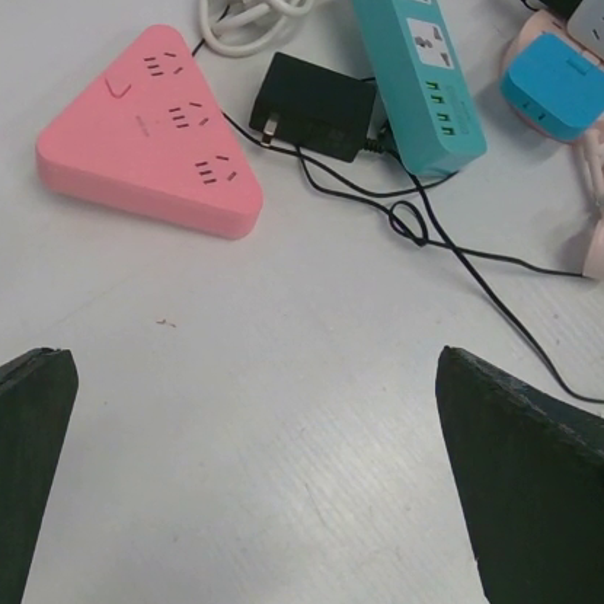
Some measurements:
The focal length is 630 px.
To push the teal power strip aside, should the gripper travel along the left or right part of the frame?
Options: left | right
right
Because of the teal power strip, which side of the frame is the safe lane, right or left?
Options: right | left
left
